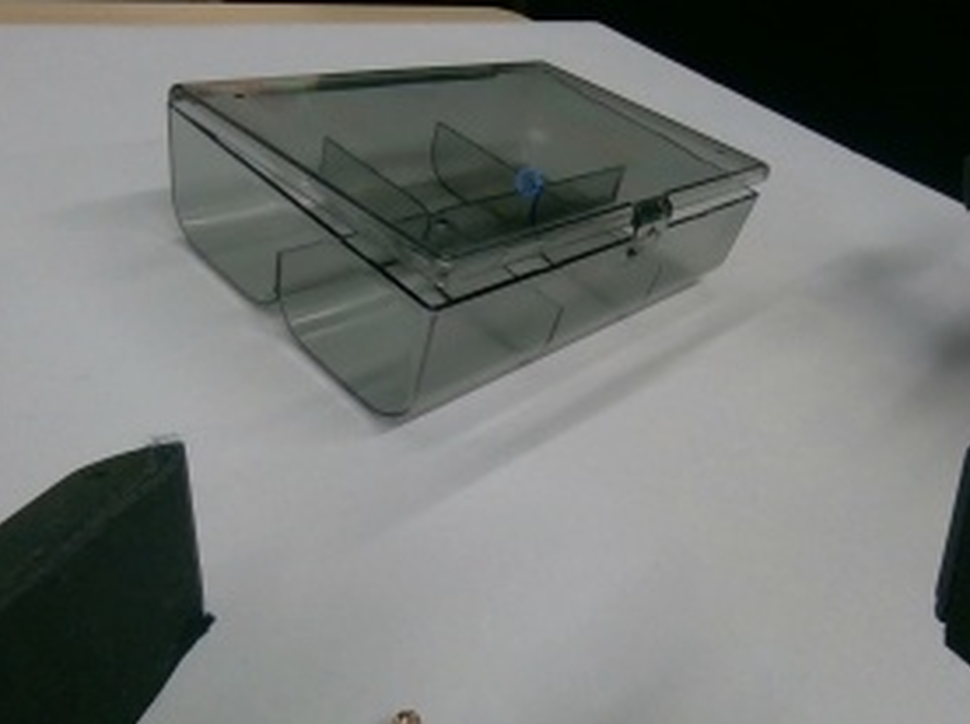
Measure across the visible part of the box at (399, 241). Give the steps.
True size ≈ 20.1 cm
Endpoints: (201, 254), (743, 221)
Apparent size = sqrt((743 - 201)^2 + (254 - 221)^2) = 543 px
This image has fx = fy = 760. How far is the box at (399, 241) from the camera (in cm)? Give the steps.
Distance from the camera = focal length * true size / apparent size = 760 * 20.1 / 543 = 28.1 cm
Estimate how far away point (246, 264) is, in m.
0.232
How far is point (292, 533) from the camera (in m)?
0.178
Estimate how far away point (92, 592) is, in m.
0.066
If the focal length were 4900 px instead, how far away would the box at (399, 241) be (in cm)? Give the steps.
Distance from the camera = focal length * true size / apparent size = 4900 * 20.1 / 543 = 181.4 cm
